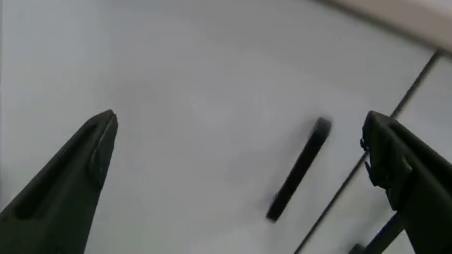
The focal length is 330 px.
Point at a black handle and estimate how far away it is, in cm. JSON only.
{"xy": [296, 184], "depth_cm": 26.5}
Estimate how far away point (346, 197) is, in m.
0.284
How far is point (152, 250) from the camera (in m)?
0.392
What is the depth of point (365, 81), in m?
0.241
